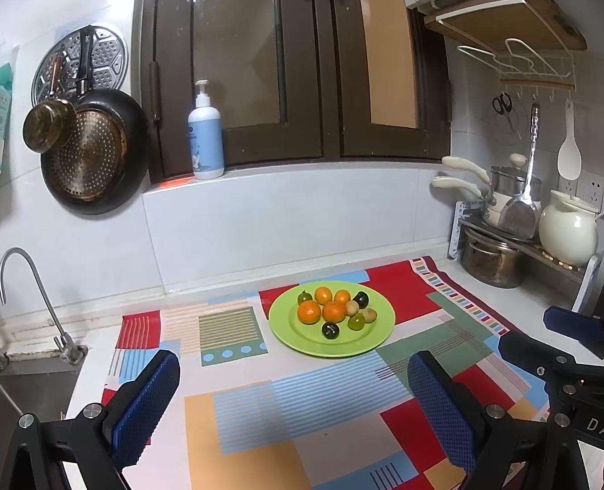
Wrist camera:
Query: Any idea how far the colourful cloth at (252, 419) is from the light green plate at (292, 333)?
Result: 163 mm
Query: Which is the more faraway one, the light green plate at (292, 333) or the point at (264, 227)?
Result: The point at (264, 227)
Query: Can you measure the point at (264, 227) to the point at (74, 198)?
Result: 358 mm
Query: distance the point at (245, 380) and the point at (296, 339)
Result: 101 mm
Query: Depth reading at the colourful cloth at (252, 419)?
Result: 287 mm
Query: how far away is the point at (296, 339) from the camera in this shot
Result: 408 mm
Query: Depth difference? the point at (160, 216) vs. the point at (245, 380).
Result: 99 mm
